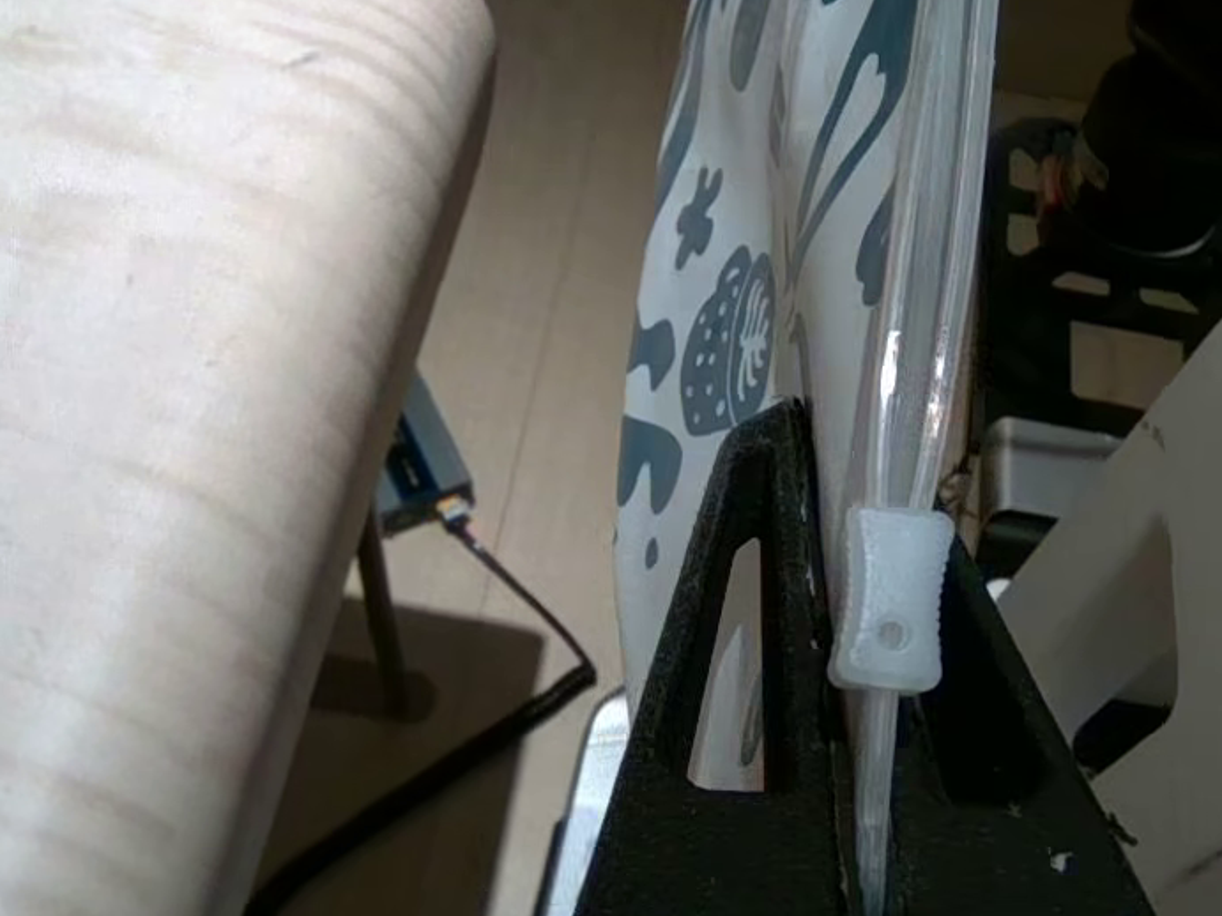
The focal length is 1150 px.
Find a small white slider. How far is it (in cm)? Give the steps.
Pixel: (888, 600)
Endpoints: (883, 691), (900, 508)
Span in pixels = sqrt((900 - 883)^2 + (691 - 508)^2) = 184 px
Actual span: about 1.5 cm
Distance from the camera = focal length * actual span / span in pixels = 1150 * 1.5 / 184 = 9.4 cm
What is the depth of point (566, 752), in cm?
100.9
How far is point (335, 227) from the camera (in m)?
0.32
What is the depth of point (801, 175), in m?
0.13
